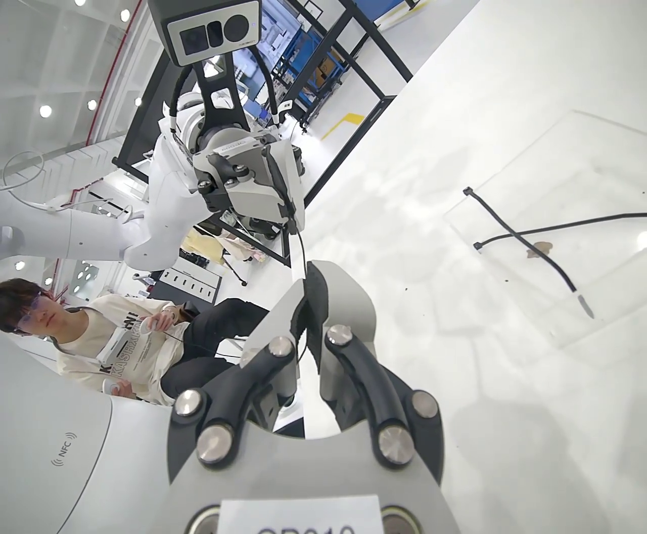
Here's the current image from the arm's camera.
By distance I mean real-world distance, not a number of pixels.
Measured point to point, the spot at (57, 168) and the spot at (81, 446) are 389.0 centimetres apart.
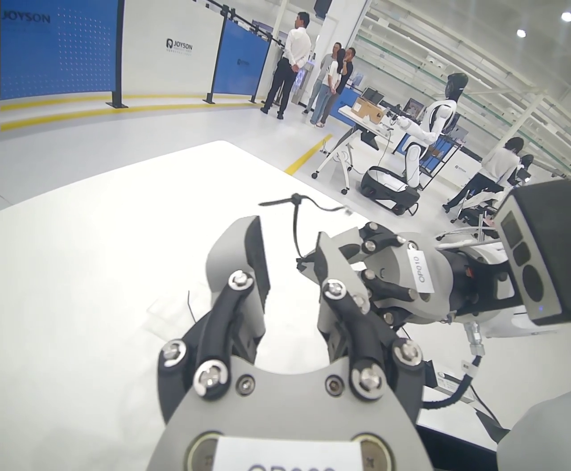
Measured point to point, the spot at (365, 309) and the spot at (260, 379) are 4.6 centimetres apart.
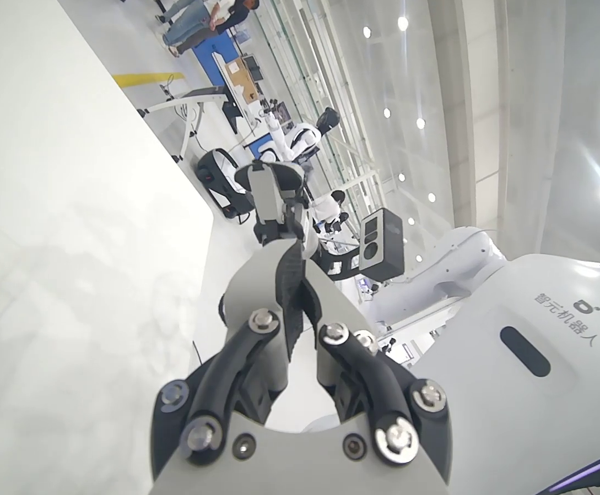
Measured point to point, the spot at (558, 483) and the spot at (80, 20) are 315.6 centimetres apart.
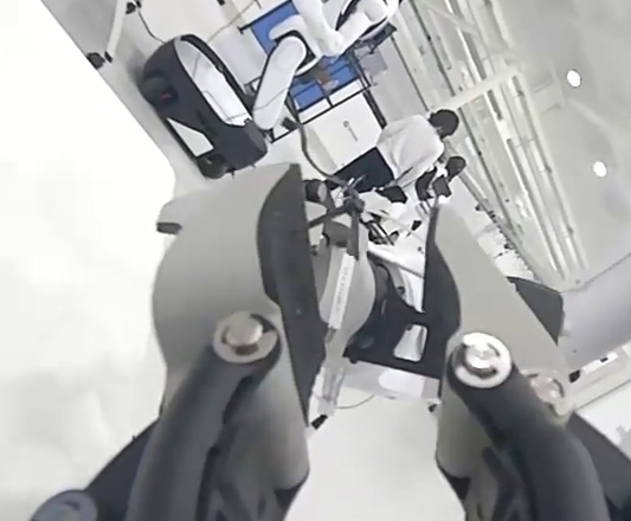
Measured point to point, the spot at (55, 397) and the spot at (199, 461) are 33.4 centimetres apart.
